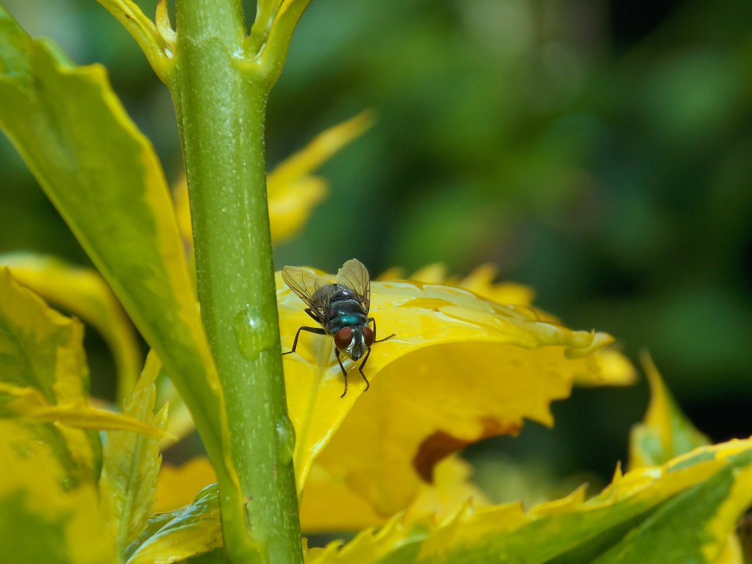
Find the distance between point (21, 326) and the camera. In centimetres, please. 8.2 centimeters
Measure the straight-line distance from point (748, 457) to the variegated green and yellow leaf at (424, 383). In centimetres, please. 2.7 centimeters
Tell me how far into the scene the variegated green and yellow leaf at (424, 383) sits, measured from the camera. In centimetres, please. 9.6 centimeters
